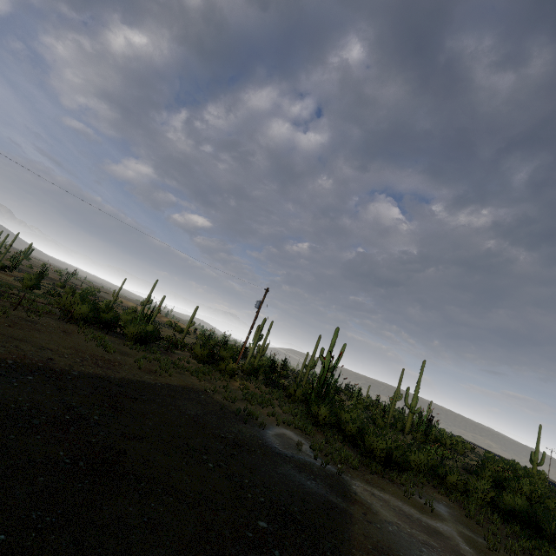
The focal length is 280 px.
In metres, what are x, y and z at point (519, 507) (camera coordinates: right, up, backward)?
(12.30, -11.73, -14.19)

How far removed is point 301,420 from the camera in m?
17.9

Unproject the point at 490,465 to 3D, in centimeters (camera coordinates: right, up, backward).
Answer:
(2248, -1981, -2942)

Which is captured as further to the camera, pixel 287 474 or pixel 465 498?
pixel 465 498

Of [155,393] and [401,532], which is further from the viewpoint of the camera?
[155,393]

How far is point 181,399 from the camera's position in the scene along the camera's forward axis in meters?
11.6

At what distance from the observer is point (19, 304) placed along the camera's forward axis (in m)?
15.7

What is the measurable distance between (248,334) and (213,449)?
15.3 metres

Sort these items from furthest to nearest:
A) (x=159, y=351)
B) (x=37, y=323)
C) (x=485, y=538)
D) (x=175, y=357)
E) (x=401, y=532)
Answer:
(x=175, y=357)
(x=159, y=351)
(x=37, y=323)
(x=485, y=538)
(x=401, y=532)

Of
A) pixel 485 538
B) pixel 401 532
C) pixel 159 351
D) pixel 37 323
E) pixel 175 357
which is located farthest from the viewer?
pixel 175 357

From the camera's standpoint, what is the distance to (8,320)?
1234 cm

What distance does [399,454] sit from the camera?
1335cm

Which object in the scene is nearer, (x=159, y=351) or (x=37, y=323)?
(x=37, y=323)

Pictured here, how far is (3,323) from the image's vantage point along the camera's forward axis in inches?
455

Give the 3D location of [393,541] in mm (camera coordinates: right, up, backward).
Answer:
(2958, -6776, -7145)

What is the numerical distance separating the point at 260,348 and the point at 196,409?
25470 millimetres

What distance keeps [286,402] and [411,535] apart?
14349 millimetres

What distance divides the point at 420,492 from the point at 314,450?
4.98 metres

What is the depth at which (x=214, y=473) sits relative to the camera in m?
6.60

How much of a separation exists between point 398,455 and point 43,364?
15096 millimetres

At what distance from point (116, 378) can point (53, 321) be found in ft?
26.5

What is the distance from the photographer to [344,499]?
8.50 meters

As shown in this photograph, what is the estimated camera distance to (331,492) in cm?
863
